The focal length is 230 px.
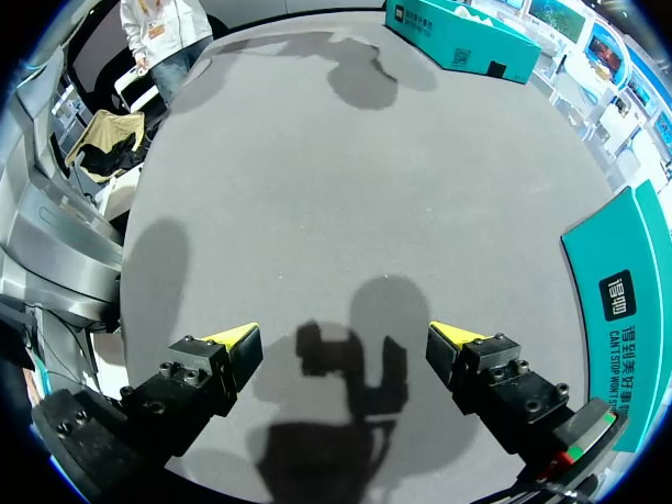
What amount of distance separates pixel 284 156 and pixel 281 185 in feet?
0.15

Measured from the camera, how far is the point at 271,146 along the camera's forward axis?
0.901 ft

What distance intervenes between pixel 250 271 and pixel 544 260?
1.112 feet

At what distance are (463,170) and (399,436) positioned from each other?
11.96 inches

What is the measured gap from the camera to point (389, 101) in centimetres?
29.6

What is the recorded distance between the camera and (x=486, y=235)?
0.712 feet

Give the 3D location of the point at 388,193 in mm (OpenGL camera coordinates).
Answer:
(56, 62, -240)

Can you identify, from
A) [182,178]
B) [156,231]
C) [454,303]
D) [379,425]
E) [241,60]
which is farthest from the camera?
[241,60]

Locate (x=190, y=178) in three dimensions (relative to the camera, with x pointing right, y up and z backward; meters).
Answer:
(-0.206, 0.101, -0.270)

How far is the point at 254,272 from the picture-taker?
220 millimetres

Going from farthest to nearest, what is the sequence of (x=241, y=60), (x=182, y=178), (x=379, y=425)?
(x=241, y=60) → (x=182, y=178) → (x=379, y=425)

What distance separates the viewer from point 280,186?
25.2 cm

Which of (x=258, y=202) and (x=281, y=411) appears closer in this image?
(x=281, y=411)

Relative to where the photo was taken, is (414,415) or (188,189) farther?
(188,189)

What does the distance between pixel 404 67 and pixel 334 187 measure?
1.102 ft

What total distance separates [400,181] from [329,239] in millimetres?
103

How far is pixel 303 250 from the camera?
0.23 m

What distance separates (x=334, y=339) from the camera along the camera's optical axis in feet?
0.64

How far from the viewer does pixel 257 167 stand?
0.867 ft

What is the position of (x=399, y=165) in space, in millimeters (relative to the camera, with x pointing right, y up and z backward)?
(73, 101, -252)

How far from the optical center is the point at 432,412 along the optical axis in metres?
0.16

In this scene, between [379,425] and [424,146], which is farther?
[424,146]

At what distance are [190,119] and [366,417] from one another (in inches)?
20.64
